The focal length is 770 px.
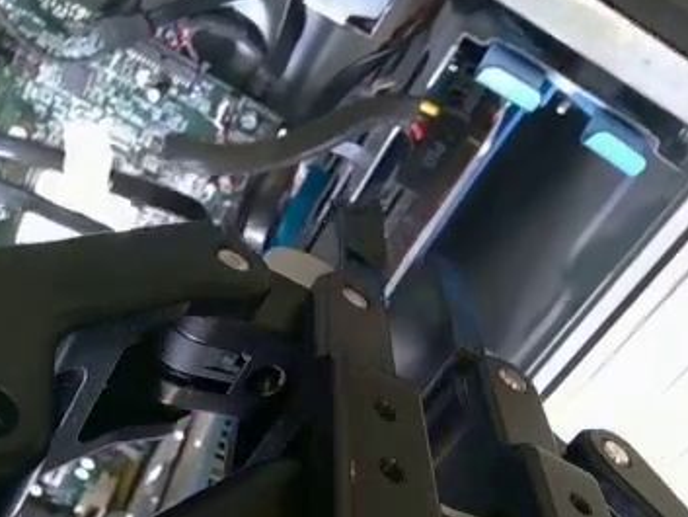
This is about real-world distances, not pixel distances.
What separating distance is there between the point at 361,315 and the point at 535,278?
0.151m

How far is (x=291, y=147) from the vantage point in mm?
170

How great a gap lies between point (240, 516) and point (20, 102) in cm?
30.7

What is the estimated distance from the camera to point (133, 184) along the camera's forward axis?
0.226 metres

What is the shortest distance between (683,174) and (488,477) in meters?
0.126

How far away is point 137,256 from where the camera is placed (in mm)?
99

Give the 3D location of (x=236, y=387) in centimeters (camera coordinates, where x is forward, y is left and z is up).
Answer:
(10.7, 1.5, -1.8)

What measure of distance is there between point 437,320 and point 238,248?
4.2 centimetres

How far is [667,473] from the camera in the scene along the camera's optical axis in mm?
436

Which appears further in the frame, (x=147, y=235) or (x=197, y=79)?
(x=197, y=79)

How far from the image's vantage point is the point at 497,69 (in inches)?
7.18

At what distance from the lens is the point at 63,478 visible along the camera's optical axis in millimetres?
425

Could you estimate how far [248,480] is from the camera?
0.081 metres

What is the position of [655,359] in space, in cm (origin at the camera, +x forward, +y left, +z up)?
(40.0, -16.5, -5.4)

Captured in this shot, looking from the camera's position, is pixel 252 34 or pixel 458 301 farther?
pixel 252 34

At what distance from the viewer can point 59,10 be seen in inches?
12.59

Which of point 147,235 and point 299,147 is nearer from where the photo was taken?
point 147,235
